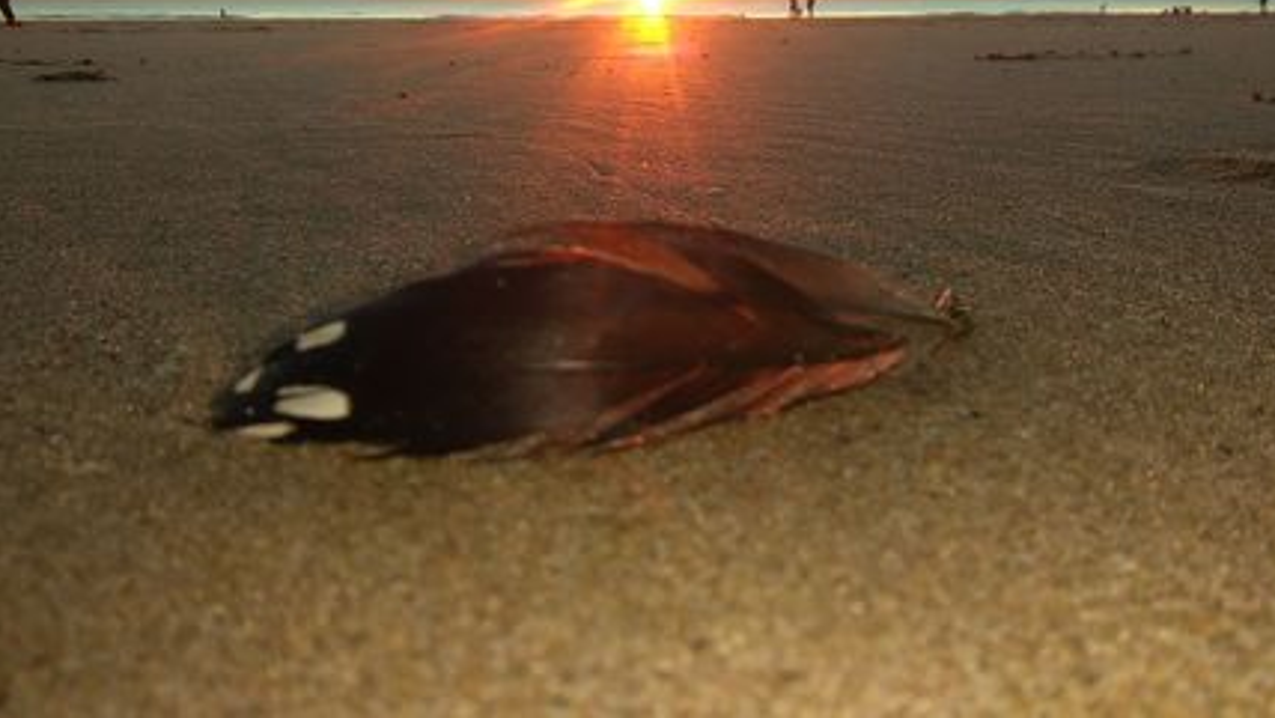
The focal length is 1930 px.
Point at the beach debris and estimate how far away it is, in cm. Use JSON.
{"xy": [585, 347], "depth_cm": 23.1}
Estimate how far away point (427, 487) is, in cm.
23.4
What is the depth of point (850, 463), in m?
0.244
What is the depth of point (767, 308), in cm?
24.2
